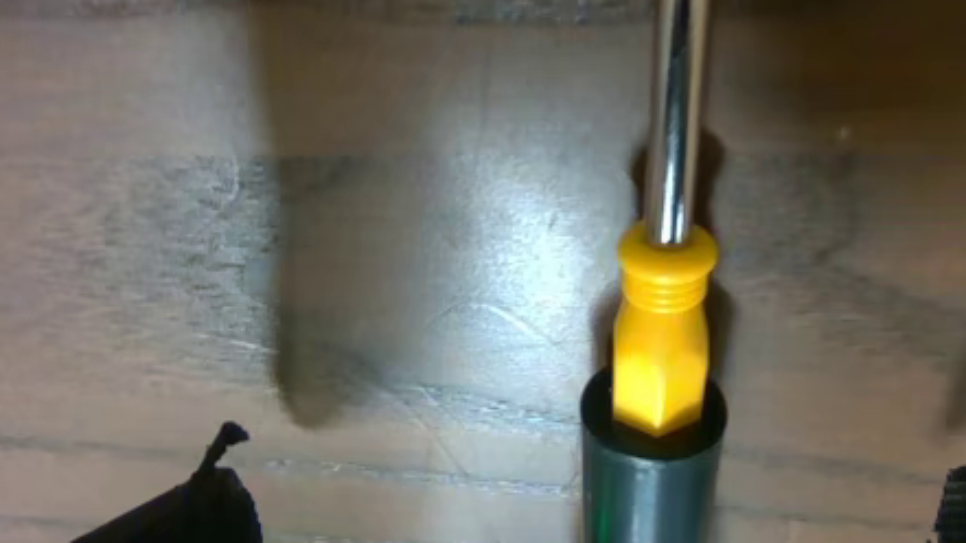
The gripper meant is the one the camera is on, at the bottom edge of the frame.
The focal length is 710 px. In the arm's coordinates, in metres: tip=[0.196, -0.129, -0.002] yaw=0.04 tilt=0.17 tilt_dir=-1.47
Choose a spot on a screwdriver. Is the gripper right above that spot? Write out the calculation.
Screwdriver: pixel (651, 399)
Going straight down, the gripper lands at: (587, 527)
Error right in the picture ≈ 0.007 m
Error up in the picture ≈ 0.025 m
Picture right, in the arm's axes = (cos(yaw), sin(yaw)) = (cos(0.04), sin(0.04)) = (0.999, 0.040)
Picture up, in the arm's axes = (-sin(yaw), cos(yaw)) = (-0.040, 0.999)
Move = error right × picture right + error up × picture up = 0.007 × (0.999, 0.040) + 0.025 × (-0.040, 0.999) = (0.006, 0.025) m
Target = tip + move = (0.196, -0.129) + (0.006, 0.025) = (0.202, -0.104) m
Length of the move = √(0.006² + 0.025²) = 0.026 m
Lined up (within 0.02 m)? 0.026 ≥ 0.02, so no
